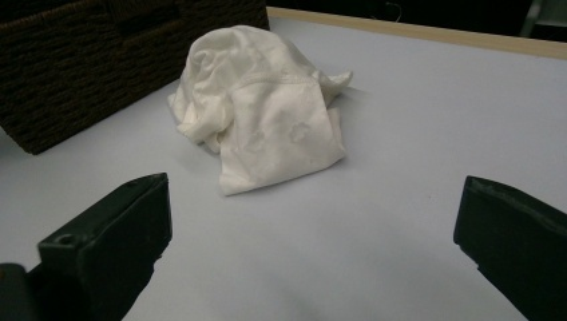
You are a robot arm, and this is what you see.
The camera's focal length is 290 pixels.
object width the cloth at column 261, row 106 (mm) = 173
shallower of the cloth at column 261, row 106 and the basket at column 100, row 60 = cloth
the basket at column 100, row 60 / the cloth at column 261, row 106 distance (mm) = 229
